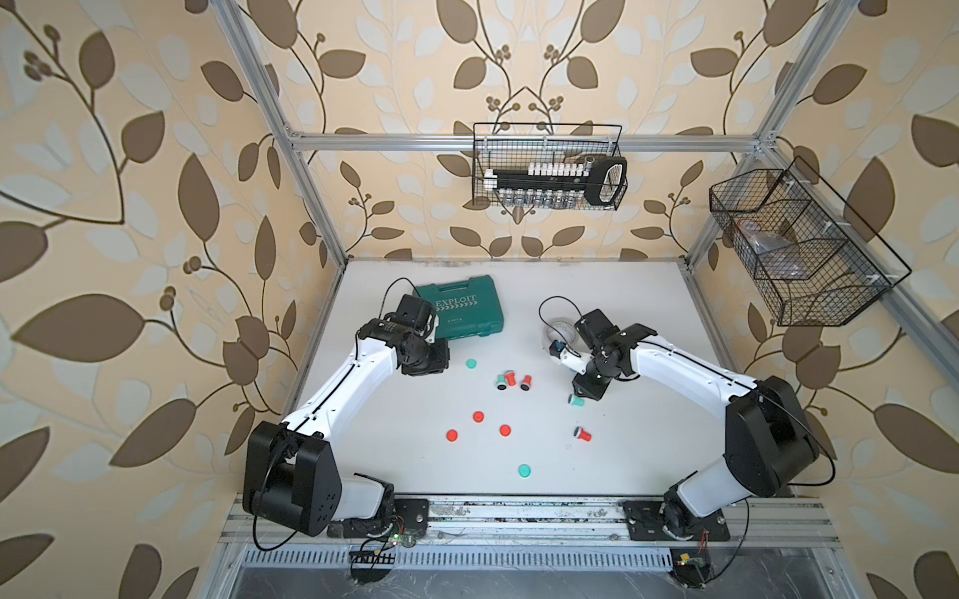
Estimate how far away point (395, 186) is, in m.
1.046
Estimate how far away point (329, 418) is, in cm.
45.3
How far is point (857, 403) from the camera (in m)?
0.701
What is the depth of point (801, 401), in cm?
83.4
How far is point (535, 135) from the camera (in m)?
0.934
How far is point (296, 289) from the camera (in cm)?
102.3
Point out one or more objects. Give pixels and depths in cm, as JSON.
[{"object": "black white tool in basket", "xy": [603, 181], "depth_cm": 85.0}, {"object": "aluminium cage frame", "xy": [756, 144], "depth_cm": 91.8}, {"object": "plastic bag in basket", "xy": [779, 257], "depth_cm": 71.5}]
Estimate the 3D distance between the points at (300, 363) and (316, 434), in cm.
70.1
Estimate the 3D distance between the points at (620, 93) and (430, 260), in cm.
73.0
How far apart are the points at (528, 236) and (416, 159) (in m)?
0.418
